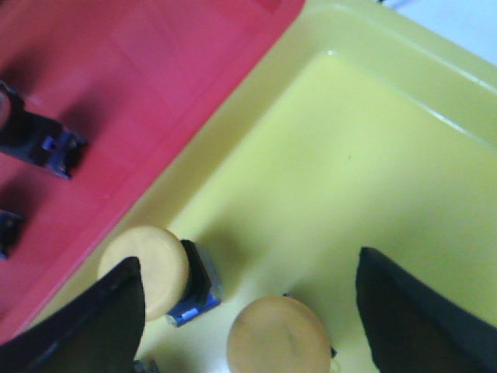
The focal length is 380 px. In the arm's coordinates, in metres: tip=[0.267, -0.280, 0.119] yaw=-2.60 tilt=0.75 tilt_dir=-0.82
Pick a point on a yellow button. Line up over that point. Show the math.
Yellow button: at (161, 252)
Where the gripper would land: (275, 293)
Offset right in the picture: about -0.046 m
Offset up in the picture: about 0.017 m
Picture right, in the arm's axes = (cos(yaw), sin(yaw)) = (cos(-2.60), sin(-2.60)) = (-0.857, -0.516)
Picture up, in the arm's axes = (-sin(yaw), cos(yaw)) = (0.516, -0.857)
Move = offset right * picture right + offset up * picture up = -0.046 * (-0.857, -0.516) + 0.017 * (0.516, -0.857) = (0.048, 0.009) m
New position = tip + move = (0.267, -0.280) + (0.048, 0.009) = (0.315, -0.271) m
Length of the move = sqrt(0.048^2 + 0.009^2) = 0.049 m
Lined up already (within 0.02 m)? 0.049 >= 0.02, so no
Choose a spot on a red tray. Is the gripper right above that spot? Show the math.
Red tray: at (133, 73)
Where the gripper would land: (275, 293)
Offset right in the picture: about -0.105 m
Offset up in the picture: about 0.163 m
Picture right, in the arm's axes = (cos(yaw), sin(yaw)) = (cos(-2.60), sin(-2.60)) = (-0.857, -0.516)
Picture up, in the arm's axes = (-sin(yaw), cos(yaw)) = (0.516, -0.857)
Move = offset right * picture right + offset up * picture up = -0.105 * (-0.857, -0.516) + 0.163 * (0.516, -0.857) = (0.174, -0.086) m
New position = tip + move = (0.267, -0.280) + (0.174, -0.086) = (0.441, -0.366) m
Length of the move = sqrt(0.174^2 + (-0.086)^2) = 0.194 m
Lined up (within 0.02 m)? 0.194 >= 0.02, so no
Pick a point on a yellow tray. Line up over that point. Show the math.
Yellow tray: at (354, 141)
Where the gripper would land: (275, 293)
Offset right in the picture: about 0.043 m
Offset up in the picture: about 0.092 m
Picture right, in the arm's axes = (cos(yaw), sin(yaw)) = (cos(-2.60), sin(-2.60)) = (-0.857, -0.516)
Picture up, in the arm's axes = (-sin(yaw), cos(yaw)) = (0.516, -0.857)
Move = offset right * picture right + offset up * picture up = 0.043 * (-0.857, -0.516) + 0.092 * (0.516, -0.857) = (0.011, -0.101) m
New position = tip + move = (0.267, -0.280) + (0.011, -0.101) = (0.278, -0.381) m
Length of the move = sqrt(0.011^2 + (-0.101)^2) = 0.102 m
Lined up already (within 0.02 m)? 0.102 >= 0.02, so no
